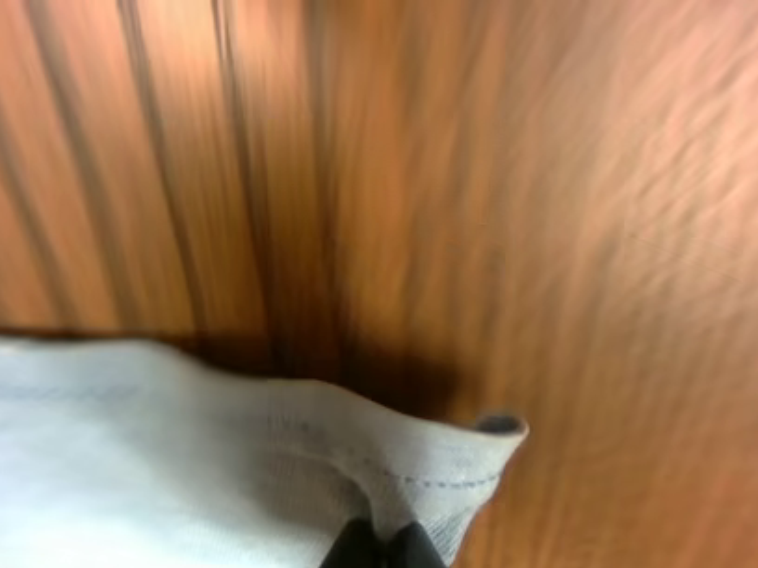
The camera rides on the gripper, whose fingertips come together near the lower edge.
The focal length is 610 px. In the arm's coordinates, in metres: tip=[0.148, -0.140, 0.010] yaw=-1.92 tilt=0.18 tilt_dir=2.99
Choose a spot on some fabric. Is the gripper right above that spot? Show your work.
Fabric: pixel (75, 503)
Spot straight below the gripper: (376, 453)
Offset right in the picture ≈ -0.061 m
Offset up in the picture ≈ -0.015 m
Picture right, in the arm's axes = (cos(yaw), sin(yaw)) = (cos(-1.92), sin(-1.92)) = (-0.342, -0.940)
Picture up, in the arm's axes = (-sin(yaw), cos(yaw)) = (0.940, -0.342)
Move = offset right · picture right + offset up · picture up = -0.061 · (-0.342, -0.940) + (-0.015) · (0.940, -0.342) = (0.007, 0.062) m
Goal = tip + move = (0.148, -0.140) + (0.007, 0.062) = (0.155, -0.078) m
Distance to move = √(0.007² + 0.062²) = 0.062 m
Lined up (within 0.02 m)? 0.062 ≥ 0.02, so no
